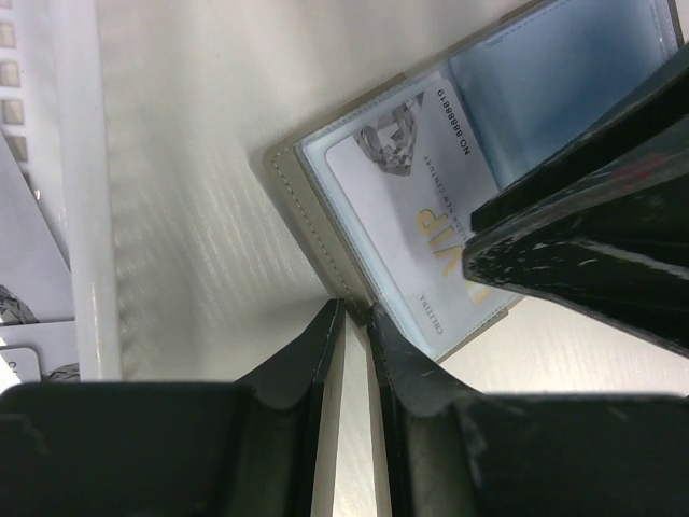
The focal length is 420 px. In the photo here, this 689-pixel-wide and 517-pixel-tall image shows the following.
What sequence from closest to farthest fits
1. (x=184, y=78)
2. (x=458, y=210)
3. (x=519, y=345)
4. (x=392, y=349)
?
(x=392, y=349) < (x=184, y=78) < (x=458, y=210) < (x=519, y=345)

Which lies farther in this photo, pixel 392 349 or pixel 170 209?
pixel 170 209

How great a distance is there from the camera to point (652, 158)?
3.38 inches

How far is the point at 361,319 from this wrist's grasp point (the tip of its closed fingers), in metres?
0.006

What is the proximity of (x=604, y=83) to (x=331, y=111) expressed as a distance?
112 mm

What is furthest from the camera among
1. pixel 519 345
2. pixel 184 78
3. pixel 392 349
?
pixel 519 345

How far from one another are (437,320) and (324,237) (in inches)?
2.14

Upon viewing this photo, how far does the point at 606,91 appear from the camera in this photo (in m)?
0.166

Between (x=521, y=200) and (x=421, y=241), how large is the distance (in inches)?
1.43

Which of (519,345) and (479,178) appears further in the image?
(519,345)

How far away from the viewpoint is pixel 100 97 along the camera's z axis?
0.119 m

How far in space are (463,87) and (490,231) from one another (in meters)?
0.060

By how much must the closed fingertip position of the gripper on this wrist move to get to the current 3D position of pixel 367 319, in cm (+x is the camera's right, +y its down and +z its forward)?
(0.5, 0.2, 0.1)

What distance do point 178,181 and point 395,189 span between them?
2.79 inches

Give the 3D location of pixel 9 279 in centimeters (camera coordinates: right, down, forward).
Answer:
(-9.2, 0.5, 11.2)

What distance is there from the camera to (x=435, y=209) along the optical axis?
152 mm

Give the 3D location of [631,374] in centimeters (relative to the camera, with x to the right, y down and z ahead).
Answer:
(14.4, 5.9, 21.2)

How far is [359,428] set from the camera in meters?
0.163

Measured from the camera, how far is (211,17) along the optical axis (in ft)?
0.414

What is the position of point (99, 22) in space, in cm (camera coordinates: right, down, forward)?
(-7.0, -6.7, 11.7)

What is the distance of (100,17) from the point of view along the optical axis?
117 mm

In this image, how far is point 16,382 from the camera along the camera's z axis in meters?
0.113

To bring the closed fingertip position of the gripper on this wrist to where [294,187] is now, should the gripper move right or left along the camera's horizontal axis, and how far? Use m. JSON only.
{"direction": "left", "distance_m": 0.019}

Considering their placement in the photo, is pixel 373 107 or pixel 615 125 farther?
pixel 373 107

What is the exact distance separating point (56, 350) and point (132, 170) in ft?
0.182

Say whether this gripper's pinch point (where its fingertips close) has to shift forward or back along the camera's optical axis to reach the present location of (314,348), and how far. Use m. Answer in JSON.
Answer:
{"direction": "back", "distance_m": 0.051}

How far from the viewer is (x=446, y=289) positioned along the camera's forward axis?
159 millimetres
